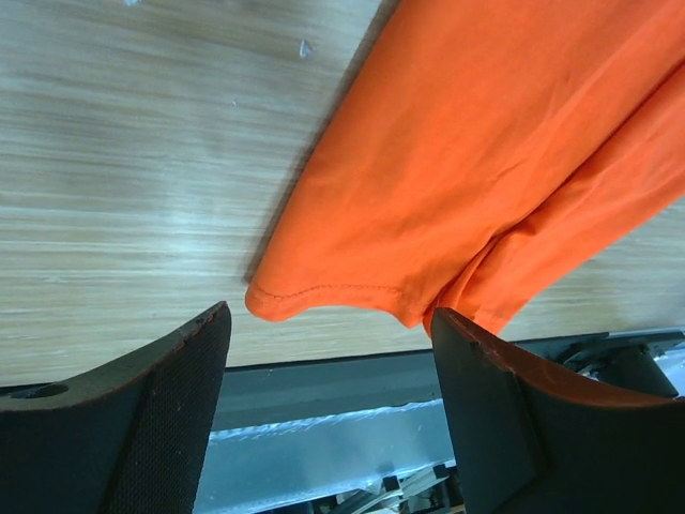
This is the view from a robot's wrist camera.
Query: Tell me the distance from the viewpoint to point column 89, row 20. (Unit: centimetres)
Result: Approximately 10.5 cm.
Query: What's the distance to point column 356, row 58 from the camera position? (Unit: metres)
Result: Approximately 0.132 m.
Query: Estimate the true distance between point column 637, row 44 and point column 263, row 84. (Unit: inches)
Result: 5.4 in or so.
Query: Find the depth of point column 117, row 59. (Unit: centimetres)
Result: About 11.4 cm.
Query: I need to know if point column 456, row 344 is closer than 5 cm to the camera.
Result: No
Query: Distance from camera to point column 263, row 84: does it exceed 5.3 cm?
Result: Yes
